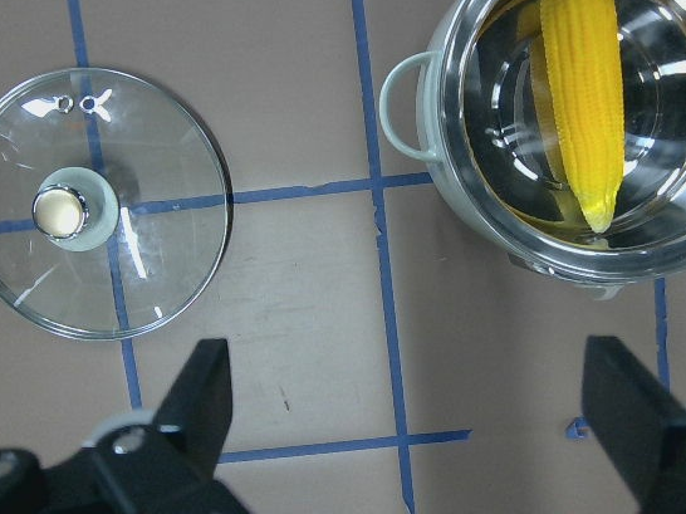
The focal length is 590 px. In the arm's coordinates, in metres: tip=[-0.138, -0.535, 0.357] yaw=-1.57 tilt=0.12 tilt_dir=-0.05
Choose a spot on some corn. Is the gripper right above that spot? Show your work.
Corn: at (577, 8)
Going straight down, the gripper lands at: (384, 218)
Offset right in the picture ~ 0.136 m
Offset up in the picture ~ 0.155 m
Picture right, in the arm's axes = (cos(yaw), sin(yaw)) = (cos(-1.57), sin(-1.57)) = (0.001, -1.000)
Picture up, in the arm's axes = (-sin(yaw), cos(yaw)) = (1.000, 0.001)
Move = offset right * picture right + offset up * picture up = 0.136 * (0.001, -1.000) + 0.155 * (1.000, 0.001) = (0.155, -0.136) m
Goal = tip + move = (-0.138, -0.535) + (0.155, -0.136) = (0.017, -0.671) m
Length of the move = sqrt(0.155**2 + (-0.136)**2) = 0.206 m
Lined up (within 0.02 m)? 0.206 >= 0.02, so no
